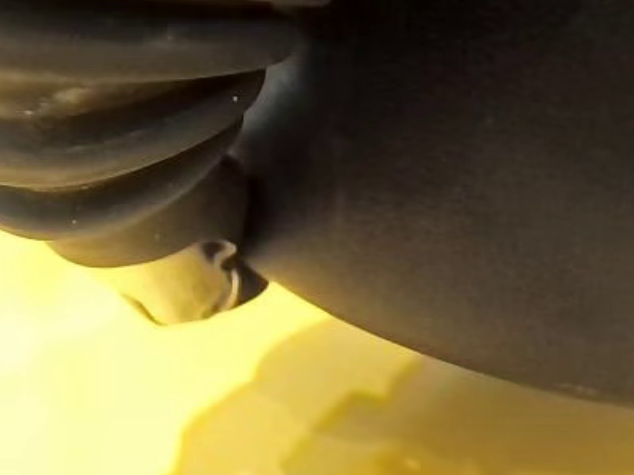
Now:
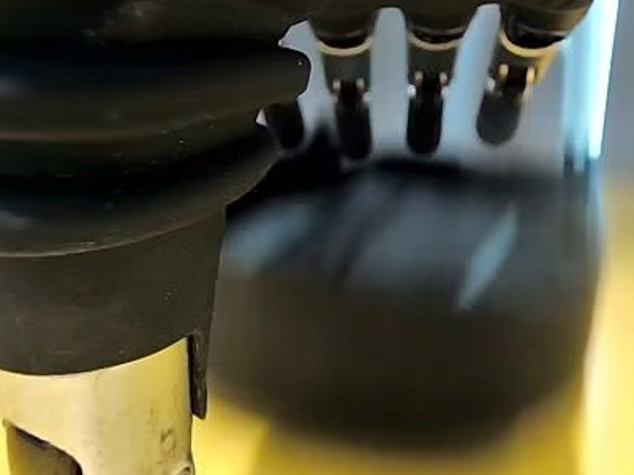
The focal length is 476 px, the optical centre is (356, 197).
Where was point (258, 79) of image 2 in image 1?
on the gripper
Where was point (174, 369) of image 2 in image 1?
on the gripper
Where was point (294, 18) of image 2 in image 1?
on the gripper
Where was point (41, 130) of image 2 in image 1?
on the gripper
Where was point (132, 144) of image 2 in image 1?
on the gripper
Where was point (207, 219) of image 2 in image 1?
on the gripper
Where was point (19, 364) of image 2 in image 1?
on the gripper
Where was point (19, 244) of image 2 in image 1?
on the gripper
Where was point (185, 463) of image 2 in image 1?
on the gripper
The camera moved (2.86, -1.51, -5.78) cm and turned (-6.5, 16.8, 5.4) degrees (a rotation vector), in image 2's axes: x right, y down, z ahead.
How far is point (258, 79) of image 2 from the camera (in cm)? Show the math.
In image 1: it moves with the camera, so can't triangulate
Depth by eye: about 6.4 cm
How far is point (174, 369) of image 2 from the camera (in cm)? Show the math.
In image 1: it moves with the camera, so can't triangulate
Depth by eye: about 7.3 cm
